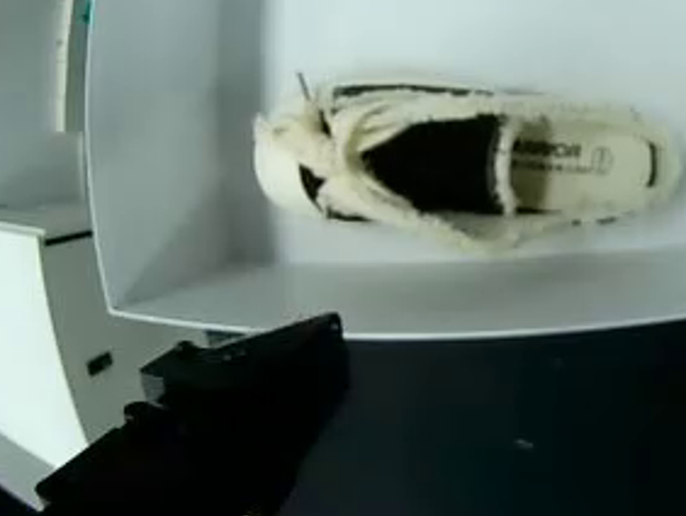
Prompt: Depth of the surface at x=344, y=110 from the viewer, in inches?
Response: 10.7

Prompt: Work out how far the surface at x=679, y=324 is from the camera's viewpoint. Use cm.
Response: 30.2

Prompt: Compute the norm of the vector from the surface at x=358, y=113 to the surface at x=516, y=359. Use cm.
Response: 20.5

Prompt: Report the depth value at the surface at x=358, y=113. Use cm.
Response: 26.4

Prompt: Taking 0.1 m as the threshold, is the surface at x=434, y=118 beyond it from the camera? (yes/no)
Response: Yes.

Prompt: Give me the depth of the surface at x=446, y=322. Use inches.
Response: 9.2

